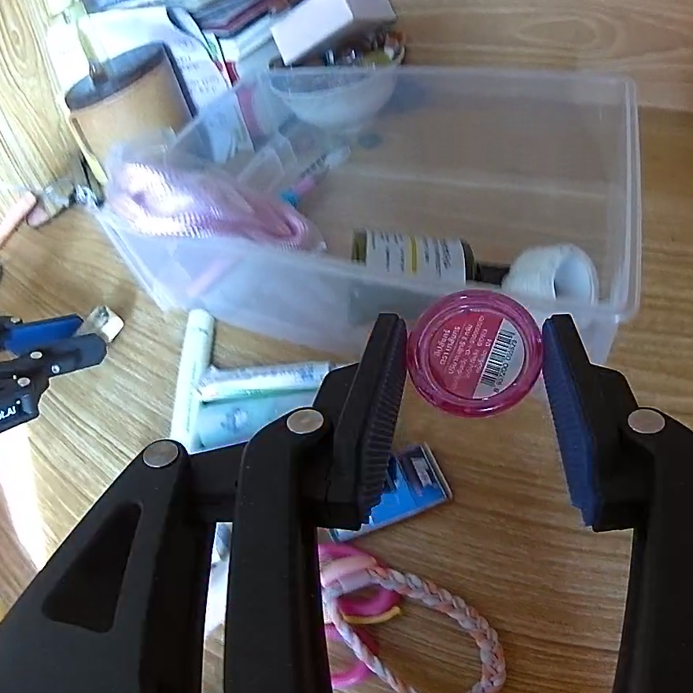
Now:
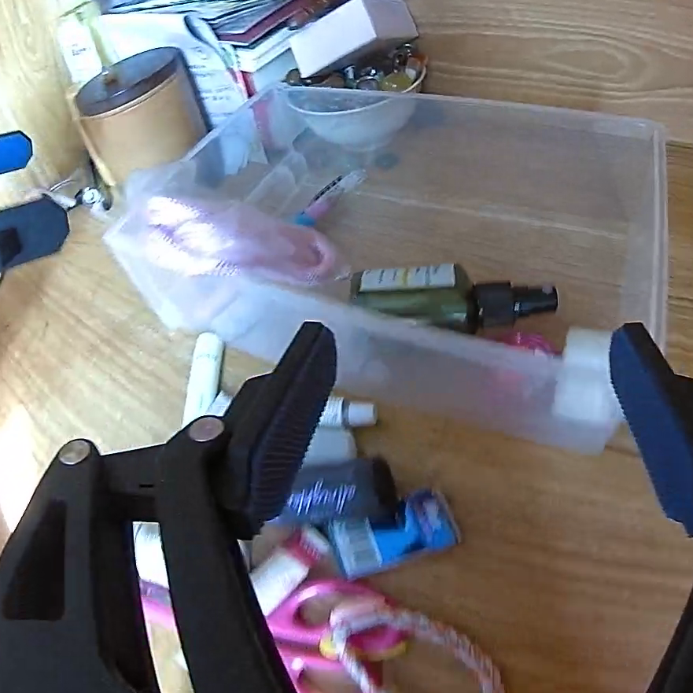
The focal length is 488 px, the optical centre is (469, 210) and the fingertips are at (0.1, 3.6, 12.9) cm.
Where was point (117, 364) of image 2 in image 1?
[114, 349]
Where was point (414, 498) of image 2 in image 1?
[403, 456]
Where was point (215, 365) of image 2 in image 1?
[206, 339]
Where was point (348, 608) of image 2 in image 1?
[339, 570]
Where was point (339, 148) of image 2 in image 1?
[324, 131]
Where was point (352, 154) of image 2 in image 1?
[336, 137]
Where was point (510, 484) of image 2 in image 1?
[500, 439]
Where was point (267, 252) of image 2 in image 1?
[244, 221]
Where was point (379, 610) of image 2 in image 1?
[370, 572]
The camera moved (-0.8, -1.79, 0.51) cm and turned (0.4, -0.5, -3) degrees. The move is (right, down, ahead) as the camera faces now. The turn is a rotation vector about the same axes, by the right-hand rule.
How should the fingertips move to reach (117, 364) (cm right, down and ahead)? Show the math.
Match in image 1: (114, 349)
Lens distortion: too large to triangulate
Depth by eye ≈ 22.7 cm
Right of the camera ≈ -21.3 cm
Down from the camera ≈ 9.3 cm
Offset = (right, down, depth) − fingertips = (-21.3, 9.3, 22.7) − (0.1, 3.6, 12.9) = (-21.4, 5.7, 9.8) cm
Would closing now pinch that exact spot? no
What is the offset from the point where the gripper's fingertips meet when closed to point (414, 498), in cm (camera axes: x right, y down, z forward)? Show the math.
Match in image 1: (403, 456)
Lens distortion: too large to triangulate
Depth by eye ≈ 17.0 cm
Right of the camera ≈ -2.2 cm
Down from the camera ≈ 11.5 cm
Offset = (right, down, depth) − fingertips = (-2.2, 11.5, 17.0) − (0.1, 3.6, 12.9) = (-2.3, 7.9, 4.1) cm
Would closing now pinch that exact spot? no
